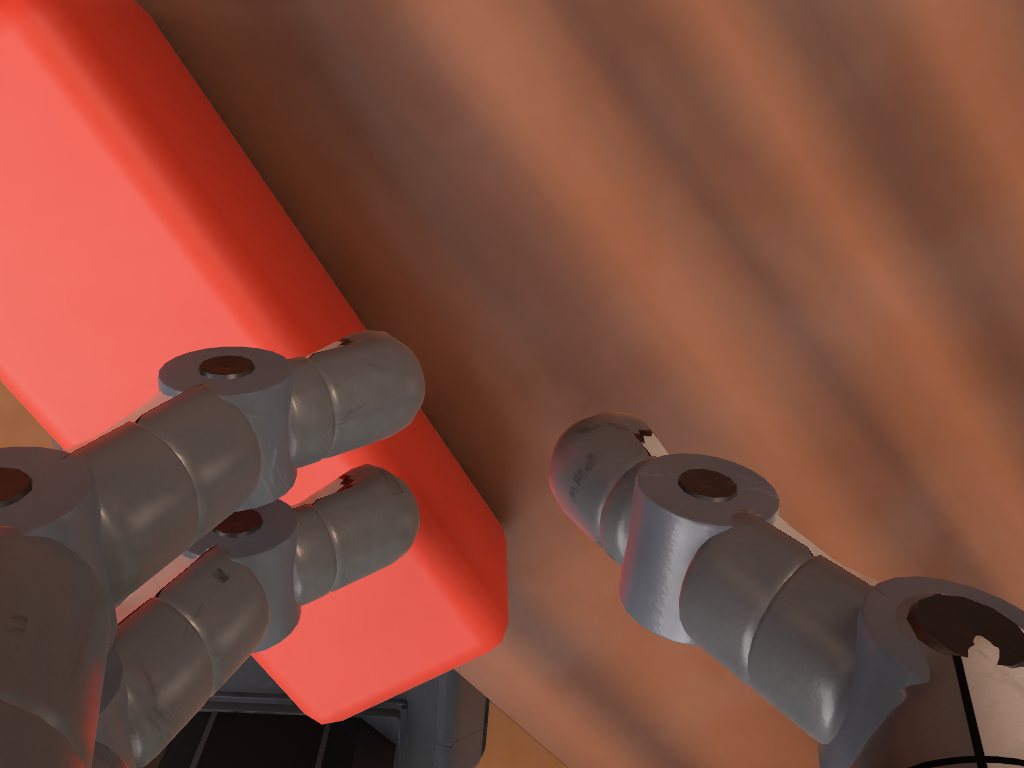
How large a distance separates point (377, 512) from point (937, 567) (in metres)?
0.20

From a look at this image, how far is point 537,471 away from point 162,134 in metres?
0.13

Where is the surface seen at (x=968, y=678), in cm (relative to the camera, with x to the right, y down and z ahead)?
(4.1, 2.7, 7.4)

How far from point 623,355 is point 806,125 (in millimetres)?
72

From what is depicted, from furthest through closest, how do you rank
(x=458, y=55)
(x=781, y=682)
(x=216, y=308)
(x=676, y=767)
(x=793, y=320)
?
1. (x=676, y=767)
2. (x=793, y=320)
3. (x=458, y=55)
4. (x=216, y=308)
5. (x=781, y=682)

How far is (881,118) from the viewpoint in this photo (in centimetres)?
19.6

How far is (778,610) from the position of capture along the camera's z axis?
0.291 feet

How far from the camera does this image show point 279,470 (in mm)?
104

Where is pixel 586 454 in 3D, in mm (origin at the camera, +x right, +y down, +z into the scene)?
(11, 10, 118)

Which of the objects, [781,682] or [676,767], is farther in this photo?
[676,767]

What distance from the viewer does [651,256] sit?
0.684ft

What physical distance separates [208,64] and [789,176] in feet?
0.46

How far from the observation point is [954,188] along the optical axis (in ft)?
0.67

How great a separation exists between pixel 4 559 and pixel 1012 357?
0.24 m

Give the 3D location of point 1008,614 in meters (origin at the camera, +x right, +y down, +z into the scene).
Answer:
(0.051, 0.024, 0.084)

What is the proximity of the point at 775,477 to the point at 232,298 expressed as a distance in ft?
0.52

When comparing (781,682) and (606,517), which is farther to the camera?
(606,517)

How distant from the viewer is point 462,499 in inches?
8.31

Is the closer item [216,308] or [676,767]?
[216,308]

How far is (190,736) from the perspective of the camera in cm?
86.6

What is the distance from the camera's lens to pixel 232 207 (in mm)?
167

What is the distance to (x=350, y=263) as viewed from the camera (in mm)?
207

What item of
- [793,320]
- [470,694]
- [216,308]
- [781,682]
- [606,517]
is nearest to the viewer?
[781,682]
